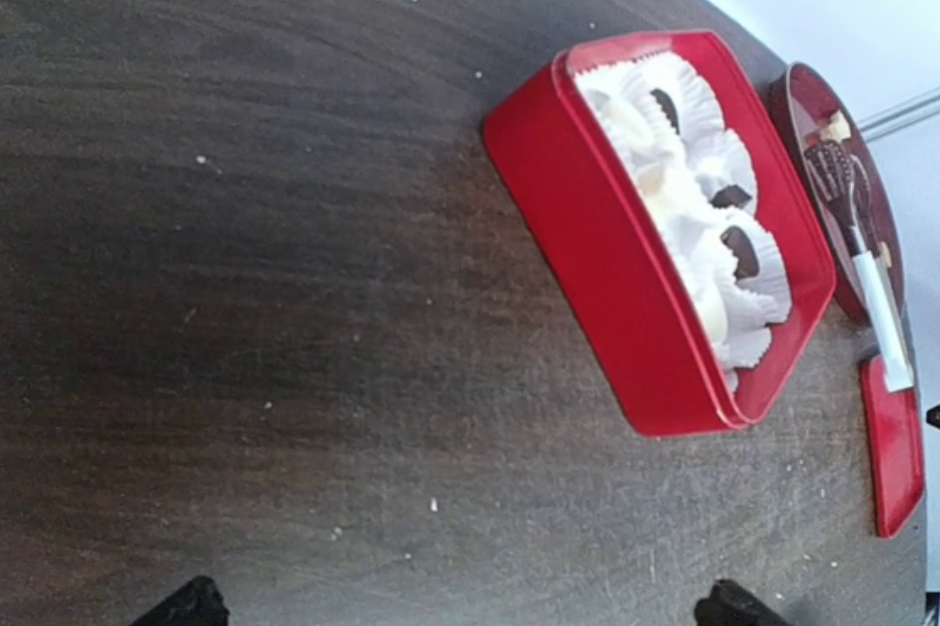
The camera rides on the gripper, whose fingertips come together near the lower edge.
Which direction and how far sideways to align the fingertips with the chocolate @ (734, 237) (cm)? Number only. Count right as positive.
+16.4
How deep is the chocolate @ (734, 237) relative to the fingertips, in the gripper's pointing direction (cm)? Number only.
24.7
